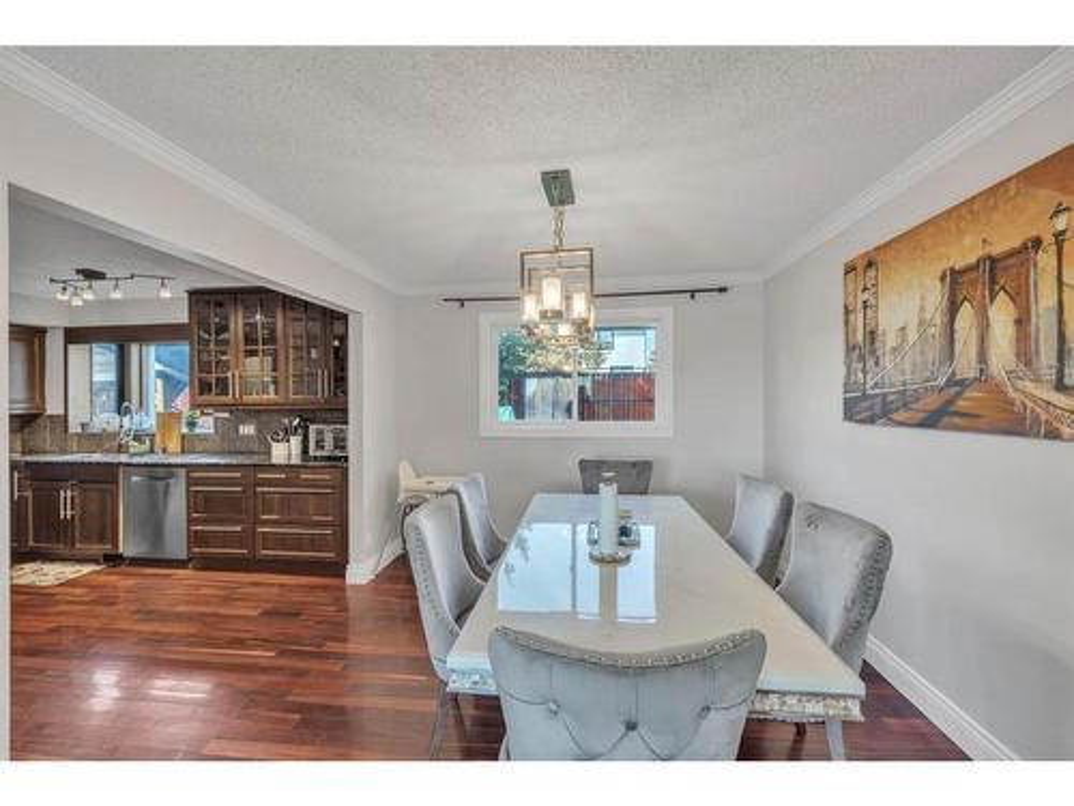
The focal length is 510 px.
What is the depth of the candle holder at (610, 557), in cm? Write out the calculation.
Edge pixels: (588, 555), (631, 557)
Real size ~ 15.8 cm
Apparent size = sqrt((631 - 588)**2 + (557 - 555)**2) = 43 px
Distance = focal length * real size / apparent size = 510 * 15.8 / 43 = 187.4 cm
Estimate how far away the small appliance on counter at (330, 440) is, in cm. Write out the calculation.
Edge pixels: (307, 440), (348, 440)
Real size ~ 33.8 cm
Apparent size = 348 - 307 = 41 px
Distance = focal length * real size / apparent size = 510 * 33.8 / 41 = 420.4 cm
